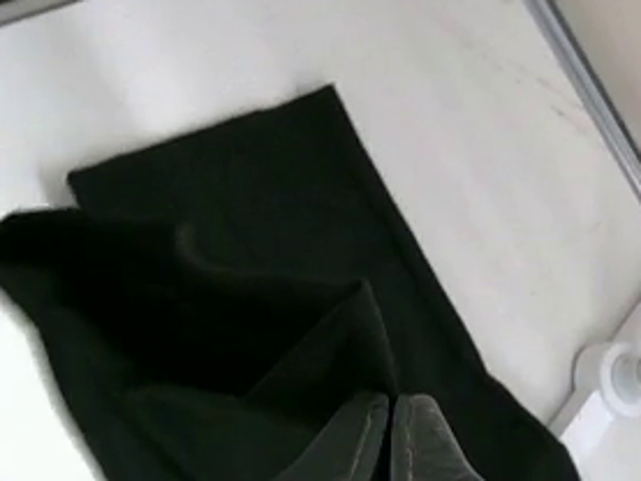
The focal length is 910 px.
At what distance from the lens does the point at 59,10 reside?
545mm

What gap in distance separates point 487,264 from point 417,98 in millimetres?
129

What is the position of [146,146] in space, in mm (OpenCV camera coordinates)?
(-98, -53, 542)

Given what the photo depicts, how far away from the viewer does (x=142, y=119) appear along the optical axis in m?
0.547

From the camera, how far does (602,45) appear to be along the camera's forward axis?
73.8 cm

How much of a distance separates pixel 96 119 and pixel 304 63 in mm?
150

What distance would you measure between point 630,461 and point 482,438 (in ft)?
0.485

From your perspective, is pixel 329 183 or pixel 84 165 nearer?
pixel 84 165

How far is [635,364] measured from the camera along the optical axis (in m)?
0.625

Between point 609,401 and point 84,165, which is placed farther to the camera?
point 609,401

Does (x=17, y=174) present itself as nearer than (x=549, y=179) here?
Yes

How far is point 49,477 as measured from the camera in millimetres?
461

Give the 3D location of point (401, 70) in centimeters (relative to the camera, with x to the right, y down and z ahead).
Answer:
(5.9, -12.1, 65.6)

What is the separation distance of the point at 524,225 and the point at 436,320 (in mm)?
122

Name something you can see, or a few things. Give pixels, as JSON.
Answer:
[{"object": "trousers", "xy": [214, 322]}]

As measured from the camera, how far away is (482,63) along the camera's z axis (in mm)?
698

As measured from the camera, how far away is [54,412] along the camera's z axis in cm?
47.2

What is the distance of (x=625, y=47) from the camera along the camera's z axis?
2.363 ft
